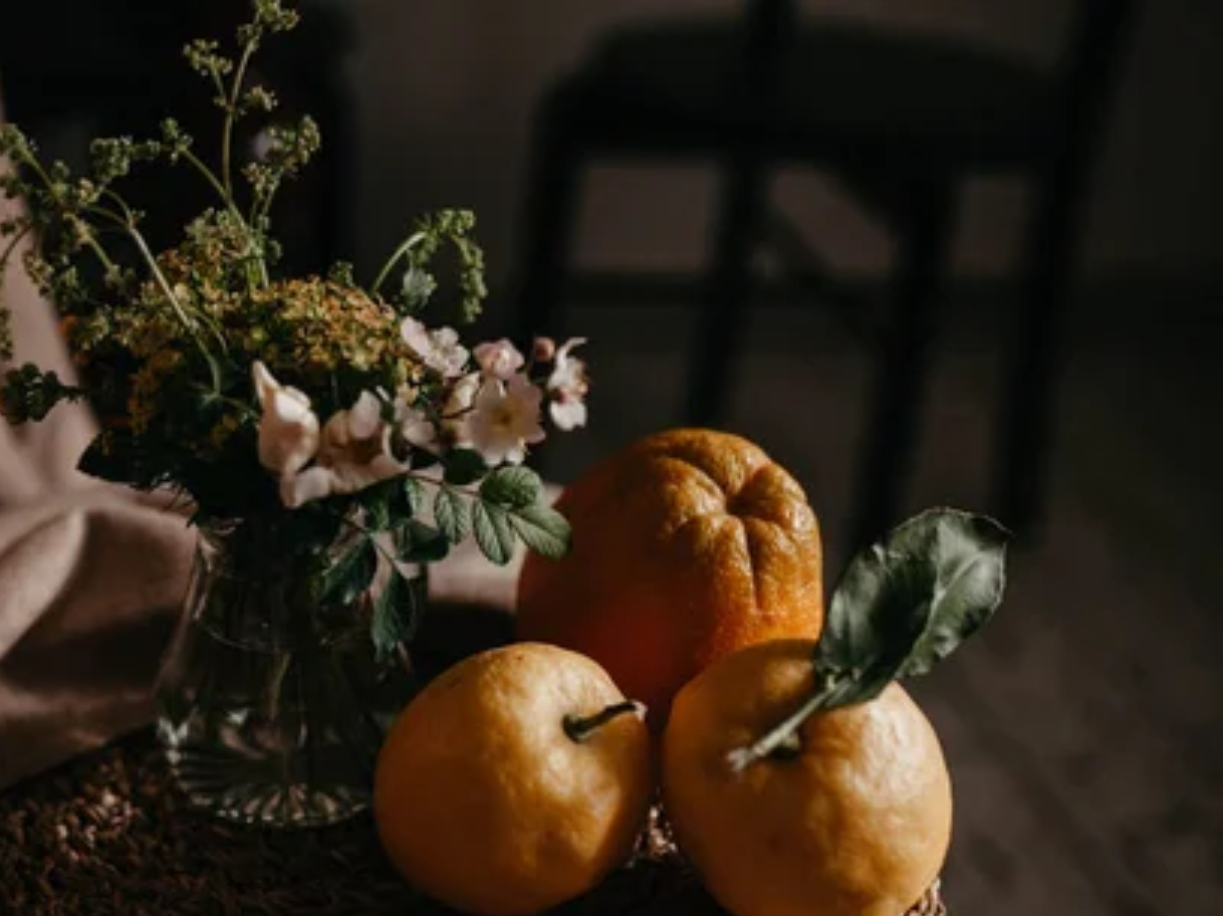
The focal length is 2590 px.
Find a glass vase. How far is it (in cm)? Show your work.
Pixel: (275, 688)
Edges: (245, 525), (296, 827)
Span in pixels = sqrt((296 - 245)^2 + (827 - 525)^2) = 306 px
Physical span: about 9.4 cm
Depth = focal length * physical span / span in pixels = 2590 * 9.4 / 306 = 79.6 cm
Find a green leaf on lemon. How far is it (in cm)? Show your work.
Pixel: (899, 613)
Edges: (736, 766), (992, 519)
Span in pixels = sqrt((992 - 736)^2 + (766 - 519)^2) = 356 px
Physical span: about 10.1 cm
Depth = focal length * physical span / span in pixels = 2590 * 10.1 / 356 = 73.5 cm
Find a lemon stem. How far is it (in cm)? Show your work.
Pixel: (781, 733)
Edges: (733, 769), (835, 691)
Span in pixels = sqrt((835 - 733)^2 + (769 - 691)^2) = 128 px
Physical span: about 3.5 cm
Depth = focal length * physical span / span in pixels = 2590 * 3.5 / 128 = 70.8 cm
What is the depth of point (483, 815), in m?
0.719
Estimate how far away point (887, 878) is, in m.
0.715
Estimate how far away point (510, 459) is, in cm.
72.4
